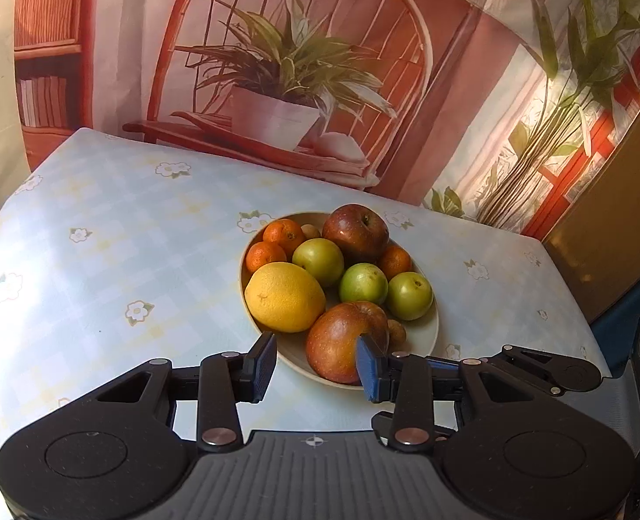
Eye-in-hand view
1. How far away from the viewer does the spot at pixel (346, 363) sit?
Approx. 21 cm.
2. Distance from camera to the spot at pixel (152, 341): does it exceed 50 cm?
No.
3. Does the camera see the spot at pixel (80, 377) at a greater distance than the spot at pixel (368, 25)?
No.
